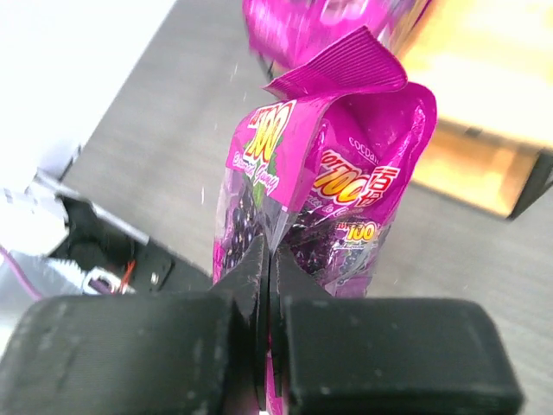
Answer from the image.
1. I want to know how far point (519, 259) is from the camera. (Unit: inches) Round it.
15 inches
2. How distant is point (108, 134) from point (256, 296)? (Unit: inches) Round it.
27 inches
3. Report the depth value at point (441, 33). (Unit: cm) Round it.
31 centimetres
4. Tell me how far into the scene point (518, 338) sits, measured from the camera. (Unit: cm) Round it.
36 centimetres
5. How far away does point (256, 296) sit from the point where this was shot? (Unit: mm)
82 millimetres
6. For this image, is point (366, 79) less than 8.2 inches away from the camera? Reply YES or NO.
YES
